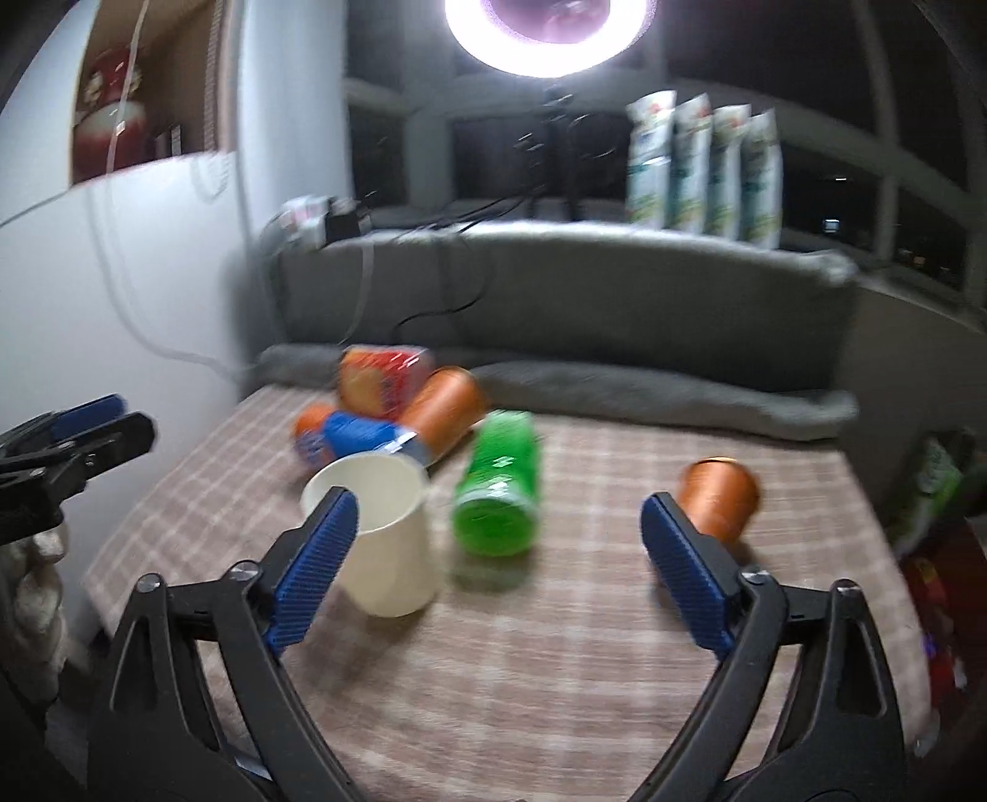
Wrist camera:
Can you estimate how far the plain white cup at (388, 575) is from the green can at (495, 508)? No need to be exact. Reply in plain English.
Straight-line distance, the green can at (495, 508) to the plain white cup at (388, 575): 3 in.
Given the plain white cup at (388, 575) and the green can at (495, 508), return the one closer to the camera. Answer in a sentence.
Depth-wise, of the plain white cup at (388, 575) and the green can at (495, 508), the nearer is the plain white cup.
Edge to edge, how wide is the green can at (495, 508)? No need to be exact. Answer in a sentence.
A gripper closing on the green can at (495, 508) needs an opening of about 2 in.
